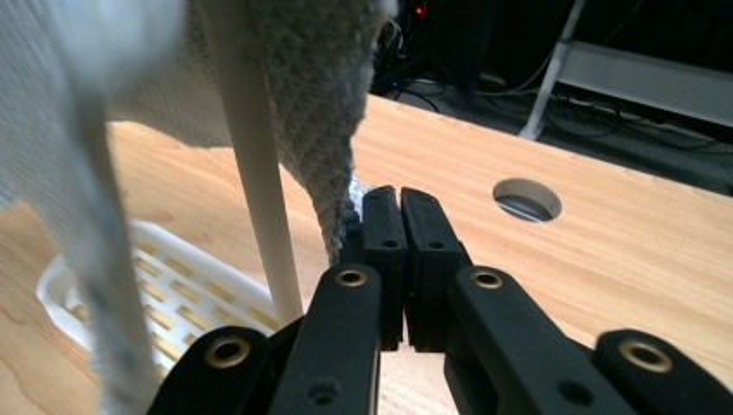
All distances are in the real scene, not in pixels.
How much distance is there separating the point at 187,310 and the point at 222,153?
0.17 metres

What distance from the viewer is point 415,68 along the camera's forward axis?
6.051 feet

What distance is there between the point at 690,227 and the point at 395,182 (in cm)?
21.1

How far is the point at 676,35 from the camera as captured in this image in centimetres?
137.9

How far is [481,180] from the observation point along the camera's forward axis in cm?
29.6

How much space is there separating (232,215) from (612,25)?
1.67 metres

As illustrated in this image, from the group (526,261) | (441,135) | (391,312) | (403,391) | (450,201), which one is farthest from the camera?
(441,135)

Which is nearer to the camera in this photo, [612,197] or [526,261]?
[526,261]

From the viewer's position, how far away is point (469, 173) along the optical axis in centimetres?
30.2

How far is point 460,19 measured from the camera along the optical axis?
4.945ft

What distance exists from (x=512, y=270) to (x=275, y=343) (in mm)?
200

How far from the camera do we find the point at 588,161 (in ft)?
1.04

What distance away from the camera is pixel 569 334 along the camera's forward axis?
201 millimetres

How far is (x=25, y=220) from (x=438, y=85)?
5.931 feet

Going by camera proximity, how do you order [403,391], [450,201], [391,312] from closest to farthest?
[391,312]
[403,391]
[450,201]

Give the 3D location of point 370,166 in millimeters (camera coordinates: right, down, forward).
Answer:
(4, -33, 306)

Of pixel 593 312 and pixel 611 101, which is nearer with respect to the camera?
pixel 593 312

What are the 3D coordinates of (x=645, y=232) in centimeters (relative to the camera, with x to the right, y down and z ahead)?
(19.4, 1.8, 25.8)

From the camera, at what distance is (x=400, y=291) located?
0.08 metres

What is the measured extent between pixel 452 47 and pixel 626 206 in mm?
1508

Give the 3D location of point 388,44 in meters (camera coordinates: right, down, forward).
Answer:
(0.097, -0.708, 1.627)

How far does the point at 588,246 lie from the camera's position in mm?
247

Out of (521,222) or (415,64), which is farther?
(415,64)
